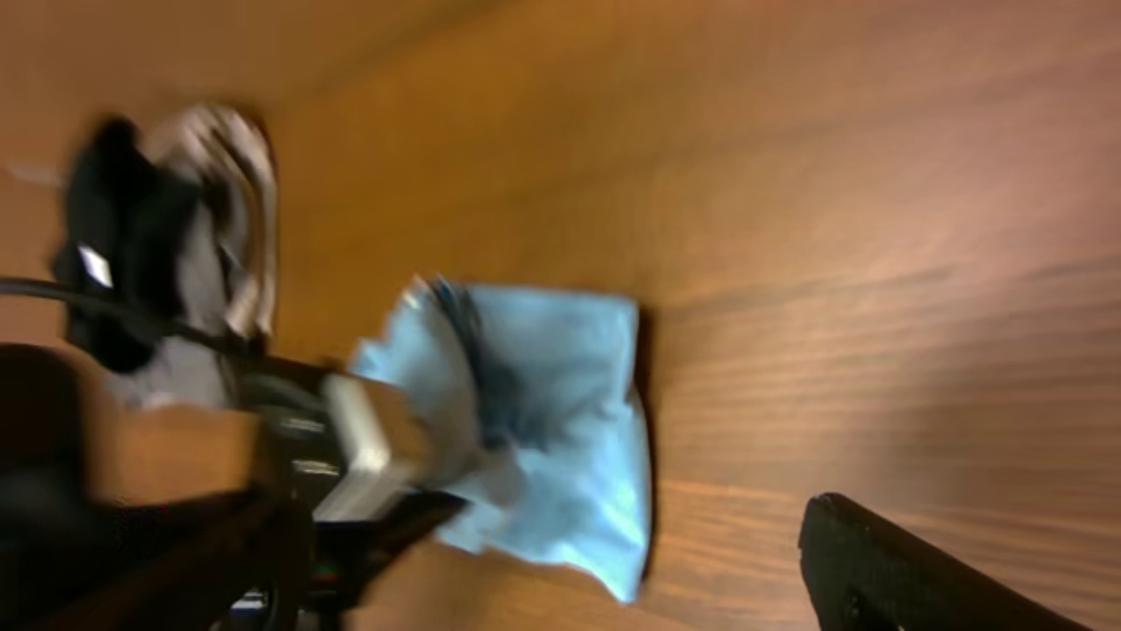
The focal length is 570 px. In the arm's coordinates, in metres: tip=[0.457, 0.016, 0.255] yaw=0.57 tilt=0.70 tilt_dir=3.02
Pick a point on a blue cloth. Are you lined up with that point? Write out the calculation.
Blue cloth: at (508, 360)
Going straight down, the gripper lands at: (815, 377)
Error right in the image ≈ -0.204 m
Error up in the image ≈ 0.000 m
Image right, in the arm's axes = (cos(yaw), sin(yaw)) = (cos(0.57), sin(0.57)) = (0.842, 0.540)
Image up, in the arm's axes = (-sin(yaw), cos(yaw)) = (-0.540, 0.842)
Move = error right * image right + error up * image up = -0.204 * (0.842, 0.540) + 0.000 * (-0.540, 0.842) = (-0.172, -0.110) m
New position = tip + move = (0.457, 0.016) + (-0.172, -0.110) = (0.285, -0.094) m
Length of the move = sqrt((-0.172)^2 + (-0.110)^2) = 0.204 m
Lined up (within 0.02 m)? 0.204 >= 0.02, so no
